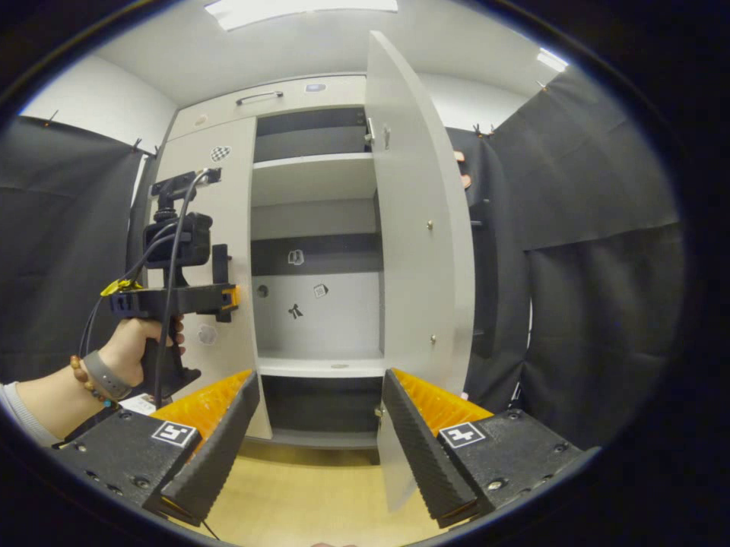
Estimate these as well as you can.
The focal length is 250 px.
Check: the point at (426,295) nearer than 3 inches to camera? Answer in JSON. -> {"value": false}
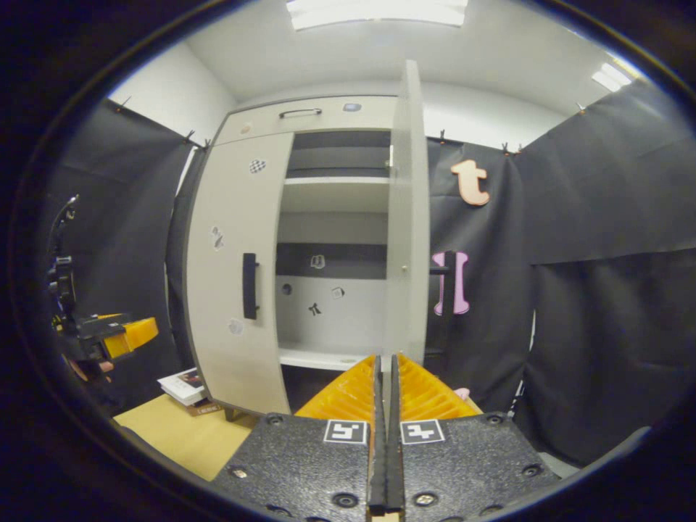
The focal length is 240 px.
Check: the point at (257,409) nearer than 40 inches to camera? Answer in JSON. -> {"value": true}
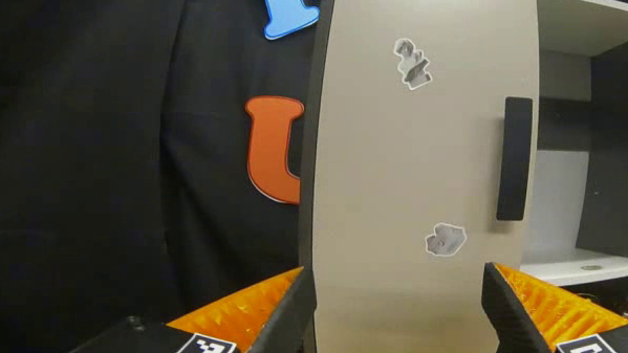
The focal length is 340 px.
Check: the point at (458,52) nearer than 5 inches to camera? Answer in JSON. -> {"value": false}
